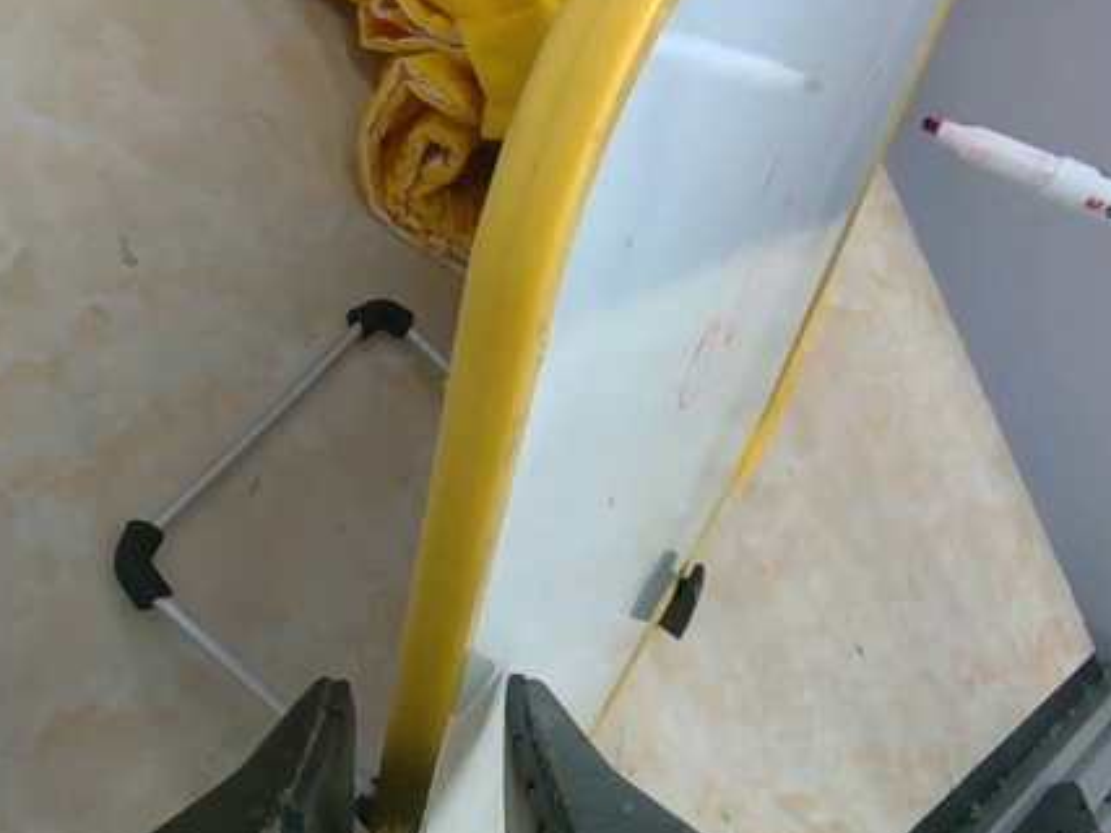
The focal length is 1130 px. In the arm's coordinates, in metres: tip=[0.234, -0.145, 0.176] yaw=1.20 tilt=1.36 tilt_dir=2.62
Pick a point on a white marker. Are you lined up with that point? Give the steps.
White marker: at (1062, 180)
Spot straight below the gripper: (427, 705)
Offset right in the picture ≈ 0.158 m
Offset up in the picture ≈ 0.149 m
Picture right, in the arm's axes = (cos(yaw), sin(yaw)) = (cos(1.20), sin(1.20)) = (0.362, 0.932)
Picture up, in the arm's axes = (-sin(yaw), cos(yaw)) = (-0.932, 0.362)
Move = offset right × picture right + offset up × picture up = 0.158 × (0.362, 0.932) + 0.149 × (-0.932, 0.362) = (-0.082, 0.201) m
Goal = tip + move = (0.234, -0.145) + (-0.082, 0.201) = (0.152, 0.056) m
Distance to move = √((-0.082)² + 0.201²) = 0.217 m
Lined up (within 0.02 m)? 0.217 ≥ 0.02, so no
